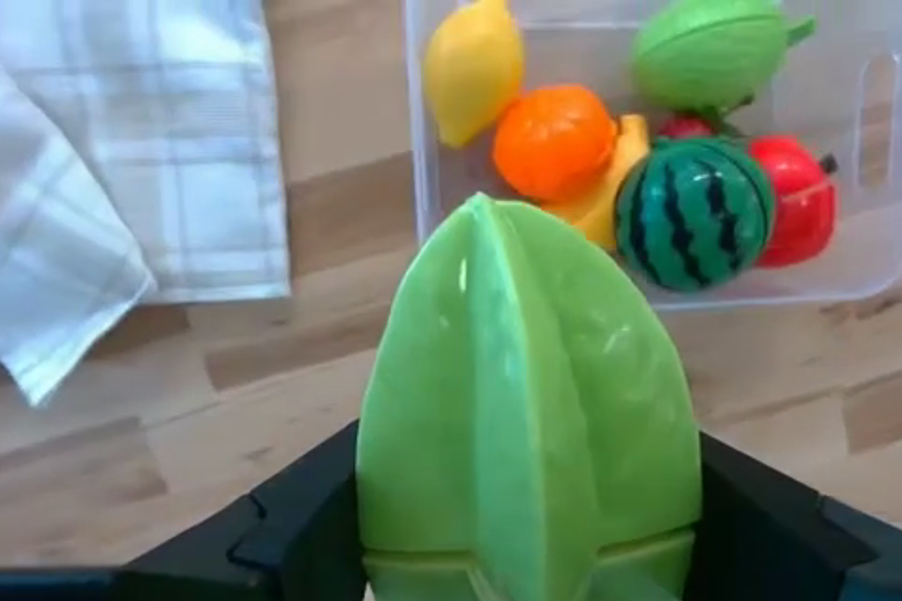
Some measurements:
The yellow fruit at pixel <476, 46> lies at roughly 248 millimetres from the camera.
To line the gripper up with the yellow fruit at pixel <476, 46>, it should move 8 millimetres to the left and 85 millimetres up.
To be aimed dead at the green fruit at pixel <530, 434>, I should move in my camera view up.
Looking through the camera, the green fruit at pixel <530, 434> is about 74 millimetres away.
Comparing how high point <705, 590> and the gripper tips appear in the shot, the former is lower.
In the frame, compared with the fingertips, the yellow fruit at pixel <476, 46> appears higher.
